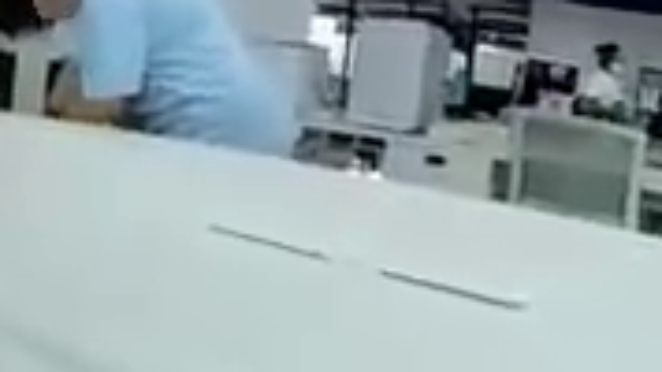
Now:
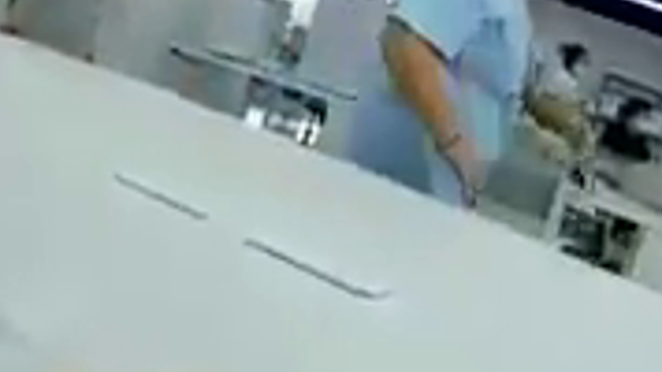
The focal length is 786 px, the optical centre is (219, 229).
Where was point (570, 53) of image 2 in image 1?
[605, 53]
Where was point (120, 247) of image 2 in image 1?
[251, 297]
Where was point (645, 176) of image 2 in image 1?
out of view
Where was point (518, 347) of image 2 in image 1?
out of view
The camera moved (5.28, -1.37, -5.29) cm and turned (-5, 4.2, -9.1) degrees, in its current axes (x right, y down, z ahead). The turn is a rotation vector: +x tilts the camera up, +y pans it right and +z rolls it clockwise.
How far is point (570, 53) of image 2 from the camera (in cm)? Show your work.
Same point in image 1: (605, 53)
Lens distortion: too large to triangulate
Depth by eye: about 576.1 cm
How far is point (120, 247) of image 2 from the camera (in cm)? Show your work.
Same point in image 1: (251, 297)
Lens distortion: small
Corrected for the turn = (251, 297) rotated by (5, -4.2, 9.1) degrees = (188, 228)
Disparity in x = 188 - 120 = 68 px
Pixels from centre = 188 - 219 = -31 px
Depth = (focal length * move right - pixels from centre * move ahead) / disparity = (786 * 5.28 - (-31) * (-5.29)) / 68 = (4150.08 - 163.99) / 68 = 3986.09 / 68 = 58.6 cm
